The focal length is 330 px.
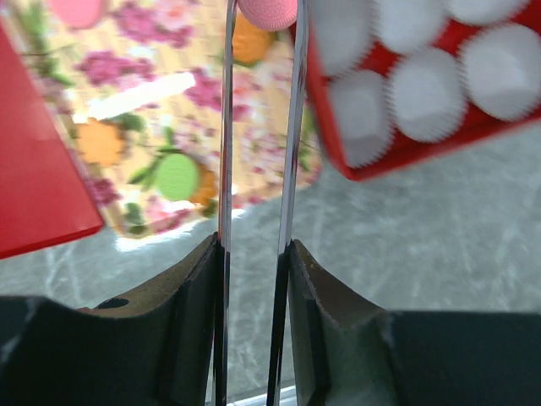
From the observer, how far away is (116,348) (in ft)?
0.16

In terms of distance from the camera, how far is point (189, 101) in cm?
29.9

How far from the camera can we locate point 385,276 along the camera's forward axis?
37.5 cm

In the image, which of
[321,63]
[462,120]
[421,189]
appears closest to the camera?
[321,63]

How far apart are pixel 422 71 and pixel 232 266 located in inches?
10.41

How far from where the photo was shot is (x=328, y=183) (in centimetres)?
33.6

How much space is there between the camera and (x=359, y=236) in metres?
0.36

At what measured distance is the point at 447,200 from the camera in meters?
0.35

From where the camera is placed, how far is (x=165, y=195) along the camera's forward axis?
307mm

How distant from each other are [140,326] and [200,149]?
10.72 inches

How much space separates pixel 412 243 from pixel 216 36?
28.8 centimetres

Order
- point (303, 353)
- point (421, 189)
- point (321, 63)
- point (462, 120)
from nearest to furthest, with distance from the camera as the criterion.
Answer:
point (303, 353) < point (321, 63) < point (462, 120) < point (421, 189)

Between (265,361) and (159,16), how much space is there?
0.38 metres

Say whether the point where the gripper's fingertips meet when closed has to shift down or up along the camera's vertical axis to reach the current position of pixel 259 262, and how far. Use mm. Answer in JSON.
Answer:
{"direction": "down", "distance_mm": 45}

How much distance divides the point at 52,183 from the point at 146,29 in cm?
17.1

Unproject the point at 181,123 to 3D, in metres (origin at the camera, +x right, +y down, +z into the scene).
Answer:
(-0.081, -0.075, 0.305)

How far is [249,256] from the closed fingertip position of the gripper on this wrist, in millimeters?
212

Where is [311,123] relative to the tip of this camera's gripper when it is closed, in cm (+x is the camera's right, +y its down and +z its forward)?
(4.4, -9.2, 15.2)

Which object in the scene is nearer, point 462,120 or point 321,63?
point 321,63

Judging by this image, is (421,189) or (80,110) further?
(421,189)

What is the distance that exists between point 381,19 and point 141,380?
30.3cm

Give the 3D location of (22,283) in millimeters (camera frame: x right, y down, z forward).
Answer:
(-266, 85, 352)

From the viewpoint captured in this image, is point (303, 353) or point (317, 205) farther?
point (317, 205)

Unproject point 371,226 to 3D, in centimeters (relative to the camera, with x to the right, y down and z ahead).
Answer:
(11.0, 2.3, 35.4)

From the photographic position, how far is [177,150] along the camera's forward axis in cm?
31.3

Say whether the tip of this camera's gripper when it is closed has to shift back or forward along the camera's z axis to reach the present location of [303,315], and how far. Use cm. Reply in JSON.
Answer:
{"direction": "back", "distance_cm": 6.8}

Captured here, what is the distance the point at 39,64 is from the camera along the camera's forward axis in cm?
27.8
